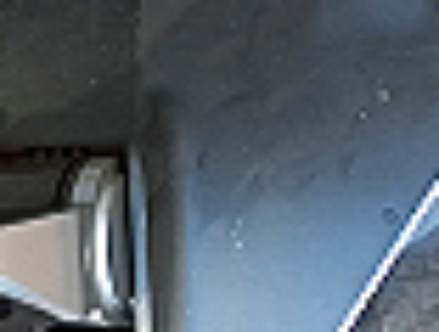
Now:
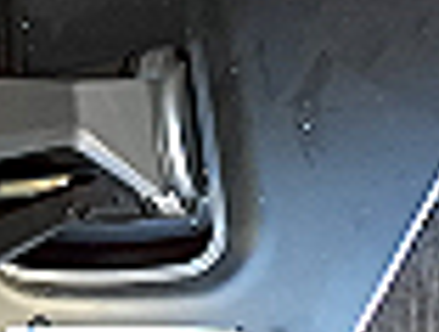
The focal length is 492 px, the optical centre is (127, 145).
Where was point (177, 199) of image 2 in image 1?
[101, 314]
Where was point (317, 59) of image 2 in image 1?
[252, 180]
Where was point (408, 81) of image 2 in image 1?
[332, 213]
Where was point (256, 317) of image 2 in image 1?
out of view
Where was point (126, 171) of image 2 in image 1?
[45, 303]
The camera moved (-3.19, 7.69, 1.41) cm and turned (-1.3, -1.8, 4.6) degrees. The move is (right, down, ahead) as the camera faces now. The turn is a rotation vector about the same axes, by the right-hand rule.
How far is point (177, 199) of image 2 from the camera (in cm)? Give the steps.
In image 1: (101, 314)
Lens distortion: small
Corrected for the turn = (101, 314) rotated by (1.3, 1.8, -4.6) degrees = (130, 302)
Parallax in y = 302 - 199 = 103 px
Pixels from centre = 302 - 145 = 157 px
Depth = (focal length * move down - pixels from centre * move ahead) / parallax = (492 * 7.69 - 157 * 1.41) / 103 = (3783.48 - 221.37) / 103 = 3562.11 / 103 = 34.6 cm
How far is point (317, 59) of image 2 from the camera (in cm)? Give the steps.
In image 1: (252, 180)
Lens distortion: small
Corrected for the turn = (252, 180) rotated by (1.3, 1.8, -4.6) degrees = (270, 158)
Parallax in y = 158 - 59 = 99 px
Pixels from centre = 158 - 145 = 13 px
Depth = (focal length * move down - pixels from centre * move ahead) / parallax = (492 * 7.69 - 13 * 1.41) / 99 = (3783.48 - 18.33) / 99 = 3765.15 / 99 = 38.0 cm
